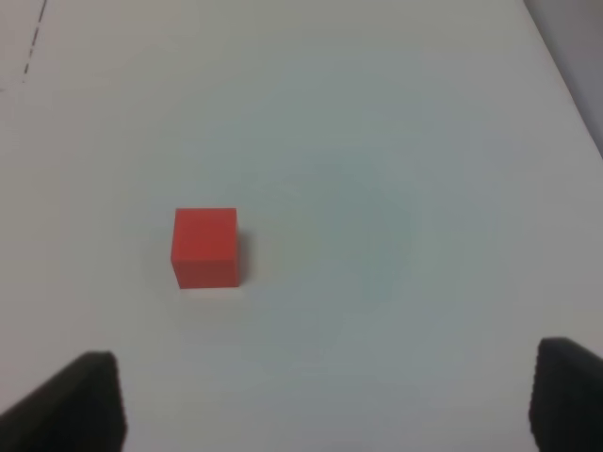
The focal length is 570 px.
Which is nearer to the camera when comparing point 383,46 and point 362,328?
point 362,328

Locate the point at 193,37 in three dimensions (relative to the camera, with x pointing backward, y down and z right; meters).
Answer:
(-0.557, -0.183, -0.106)

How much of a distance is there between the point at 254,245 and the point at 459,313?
0.152 meters

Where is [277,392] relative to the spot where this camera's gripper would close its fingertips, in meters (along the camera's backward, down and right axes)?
(-0.237, 0.073, -0.019)

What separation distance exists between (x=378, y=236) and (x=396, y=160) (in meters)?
0.081

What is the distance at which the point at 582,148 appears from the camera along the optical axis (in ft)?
1.631

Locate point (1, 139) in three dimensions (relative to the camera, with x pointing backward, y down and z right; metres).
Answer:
(-0.465, -0.070, -0.243)

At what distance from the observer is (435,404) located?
35.9 centimetres

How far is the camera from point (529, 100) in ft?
1.737

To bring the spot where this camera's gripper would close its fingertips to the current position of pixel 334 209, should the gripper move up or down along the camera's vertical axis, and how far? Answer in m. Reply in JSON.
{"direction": "up", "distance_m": 0.043}

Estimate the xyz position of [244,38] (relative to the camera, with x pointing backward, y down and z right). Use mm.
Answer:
(-560, -183, -57)

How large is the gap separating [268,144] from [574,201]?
9.85 inches

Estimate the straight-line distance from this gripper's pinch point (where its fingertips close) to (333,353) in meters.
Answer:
0.260

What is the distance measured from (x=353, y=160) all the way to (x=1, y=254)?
27.2cm

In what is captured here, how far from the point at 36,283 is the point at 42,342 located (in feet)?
0.147

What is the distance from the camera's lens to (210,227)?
38.0 cm

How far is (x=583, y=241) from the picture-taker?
44.0cm

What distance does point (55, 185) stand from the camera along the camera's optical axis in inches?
17.35

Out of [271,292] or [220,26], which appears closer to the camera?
[271,292]

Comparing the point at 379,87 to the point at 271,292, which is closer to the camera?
the point at 271,292

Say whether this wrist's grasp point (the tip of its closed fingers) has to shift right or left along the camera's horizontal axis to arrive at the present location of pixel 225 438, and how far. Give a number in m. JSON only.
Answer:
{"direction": "left", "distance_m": 0.048}

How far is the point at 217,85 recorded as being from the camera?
0.518 meters

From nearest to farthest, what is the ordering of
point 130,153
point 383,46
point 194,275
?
point 194,275
point 130,153
point 383,46

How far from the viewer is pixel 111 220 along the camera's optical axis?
0.425m

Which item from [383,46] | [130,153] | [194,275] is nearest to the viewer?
[194,275]

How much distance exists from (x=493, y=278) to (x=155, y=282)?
23.9 cm

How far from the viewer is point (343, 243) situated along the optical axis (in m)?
0.425
